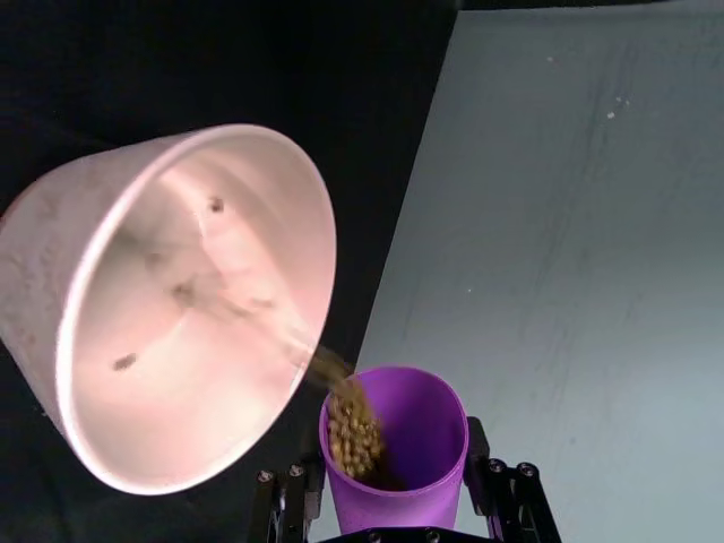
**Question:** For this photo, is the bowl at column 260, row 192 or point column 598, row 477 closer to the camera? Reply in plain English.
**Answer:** Comparing how far the bowl at column 260, row 192 and point column 598, row 477 are from the camera, the nearer is the bowl at column 260, row 192.

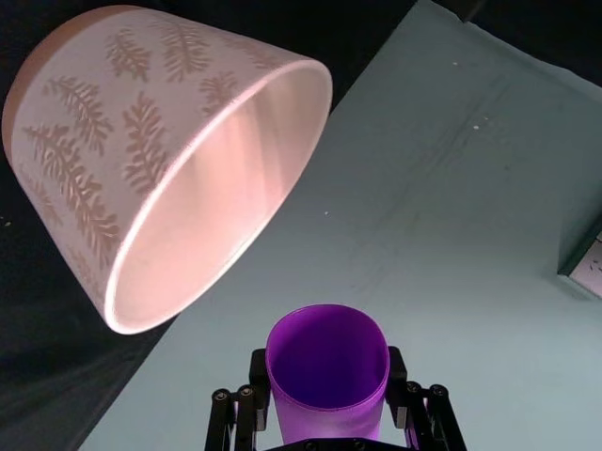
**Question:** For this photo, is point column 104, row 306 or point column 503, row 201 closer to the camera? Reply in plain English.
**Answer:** Comparing how far point column 104, row 306 and point column 503, row 201 are from the camera, the nearer is point column 104, row 306.

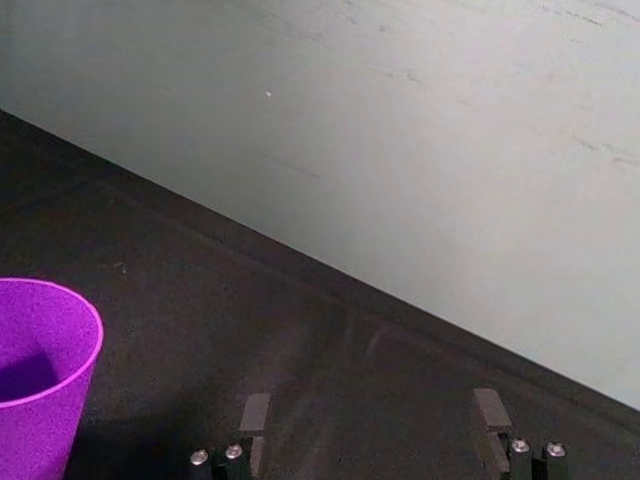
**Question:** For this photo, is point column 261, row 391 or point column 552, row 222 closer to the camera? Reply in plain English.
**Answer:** Comparing how far point column 261, row 391 and point column 552, row 222 are from the camera, the nearer is point column 261, row 391.

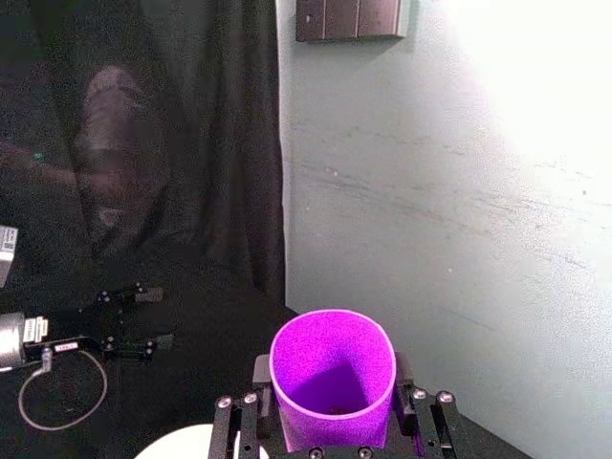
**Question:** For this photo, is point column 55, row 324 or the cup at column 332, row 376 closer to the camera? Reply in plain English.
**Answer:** Comparing how far point column 55, row 324 and the cup at column 332, row 376 are from the camera, the nearer is the cup at column 332, row 376.

